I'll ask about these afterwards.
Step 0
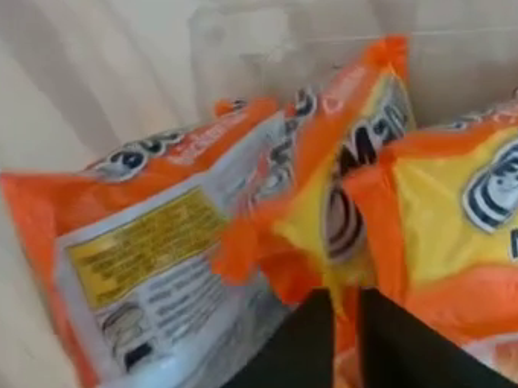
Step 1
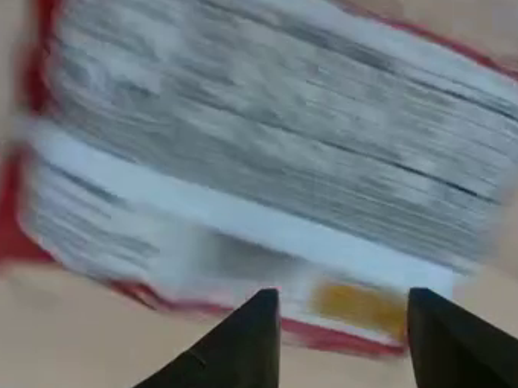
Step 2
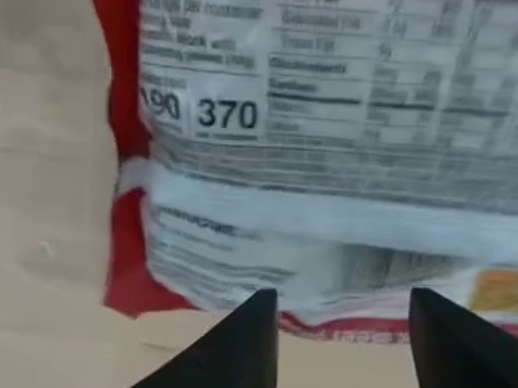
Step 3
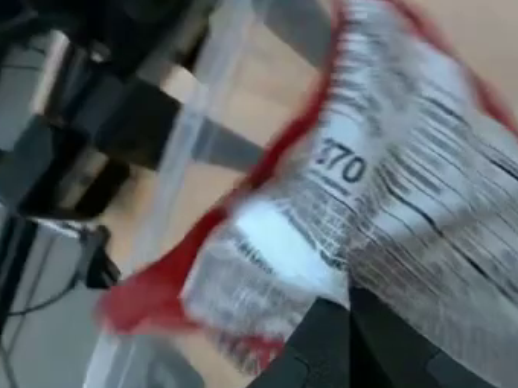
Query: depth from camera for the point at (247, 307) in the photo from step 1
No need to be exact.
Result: 9 centimetres
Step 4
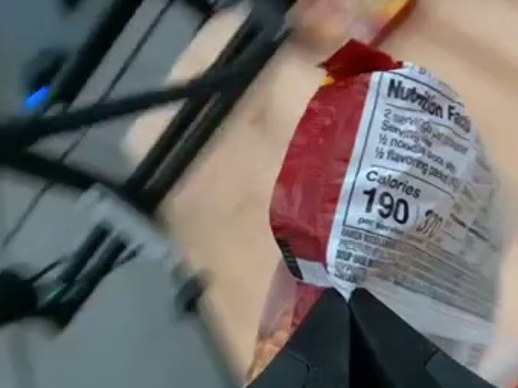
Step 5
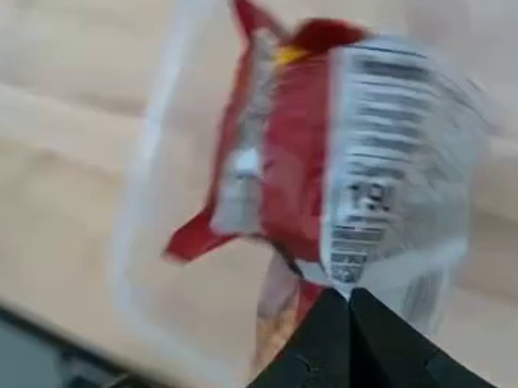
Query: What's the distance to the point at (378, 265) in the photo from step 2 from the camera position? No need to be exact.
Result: 14 centimetres
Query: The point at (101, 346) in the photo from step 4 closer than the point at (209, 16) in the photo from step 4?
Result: nope
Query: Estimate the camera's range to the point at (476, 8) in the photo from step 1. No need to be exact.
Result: 15 centimetres
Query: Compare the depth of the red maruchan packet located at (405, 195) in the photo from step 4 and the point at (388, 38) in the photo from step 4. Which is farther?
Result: the point at (388, 38) in the photo from step 4
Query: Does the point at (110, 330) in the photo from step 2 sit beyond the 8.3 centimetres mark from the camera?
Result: yep
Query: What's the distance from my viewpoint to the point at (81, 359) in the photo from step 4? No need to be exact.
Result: 224 centimetres
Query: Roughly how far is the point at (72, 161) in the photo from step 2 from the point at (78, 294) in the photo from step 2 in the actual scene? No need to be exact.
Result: 5 centimetres
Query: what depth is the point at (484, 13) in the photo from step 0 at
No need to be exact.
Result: 18 centimetres
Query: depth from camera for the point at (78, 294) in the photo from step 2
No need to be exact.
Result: 18 centimetres
